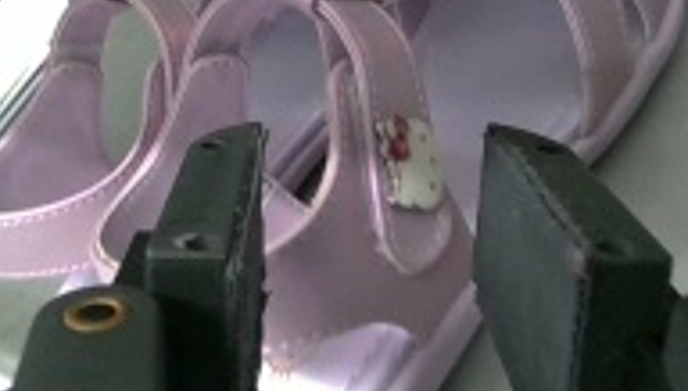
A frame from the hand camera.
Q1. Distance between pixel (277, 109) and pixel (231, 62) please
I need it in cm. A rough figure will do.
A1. 7

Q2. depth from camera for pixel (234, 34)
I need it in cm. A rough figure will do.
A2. 17

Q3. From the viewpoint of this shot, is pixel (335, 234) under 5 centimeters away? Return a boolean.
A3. False

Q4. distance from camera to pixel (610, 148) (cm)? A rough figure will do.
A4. 17

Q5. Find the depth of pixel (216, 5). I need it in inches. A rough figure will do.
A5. 7

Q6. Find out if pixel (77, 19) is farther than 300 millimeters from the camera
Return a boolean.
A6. False

